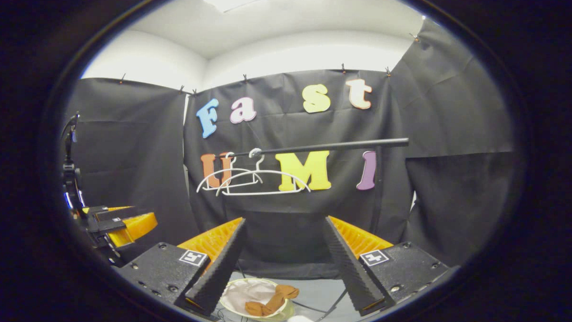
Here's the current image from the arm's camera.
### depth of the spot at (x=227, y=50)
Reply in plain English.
The distance from the camera to the spot at (x=227, y=50) is 139.3 cm.

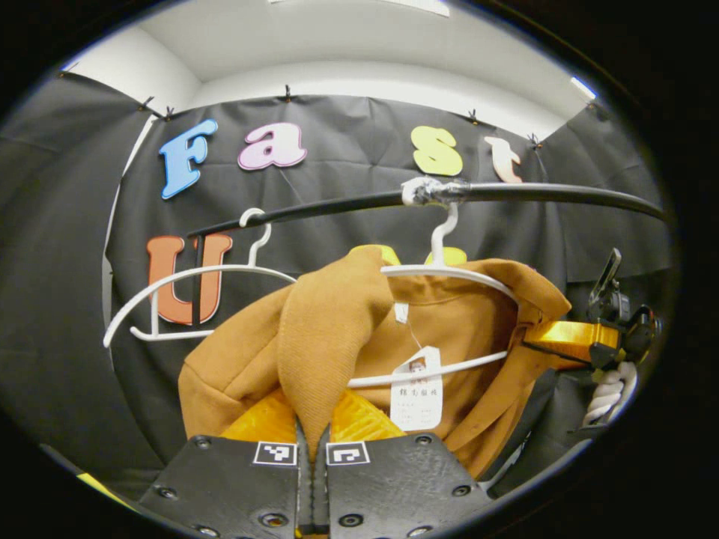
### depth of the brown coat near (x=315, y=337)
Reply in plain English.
The distance from the camera to the brown coat near (x=315, y=337) is 11.5 cm.

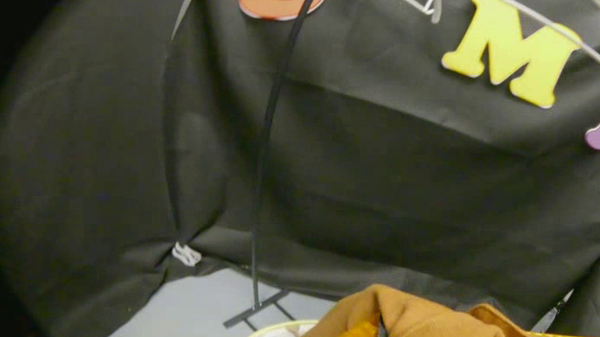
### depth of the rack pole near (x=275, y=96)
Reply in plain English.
The distance from the camera to the rack pole near (x=275, y=96) is 56.6 cm.

